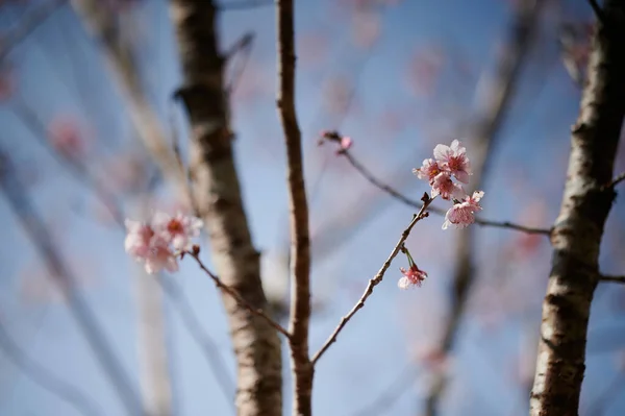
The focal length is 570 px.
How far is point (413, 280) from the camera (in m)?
0.41
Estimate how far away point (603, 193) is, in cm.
42.1
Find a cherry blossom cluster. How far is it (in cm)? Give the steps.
Pixel: (448, 187)
Edge pixels: (439, 145), (466, 225)
Size in pixels = sqrt((466 - 439)**2 + (225 - 145)**2) = 84 px
True size ~ 5.7 cm
Distance = focal length * true size / size in pixels = 570 * 5.7 / 84 = 38.7 cm
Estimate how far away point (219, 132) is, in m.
0.55
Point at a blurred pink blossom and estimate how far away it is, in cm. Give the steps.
Pixel: (160, 240)
Edge pixels: (127, 252), (201, 225)
Size in pixels = sqrt((201 - 127)**2 + (252 - 225)**2) = 79 px
True size ~ 6.0 cm
Distance = focal length * true size / size in pixels = 570 * 6.0 / 79 = 43.3 cm
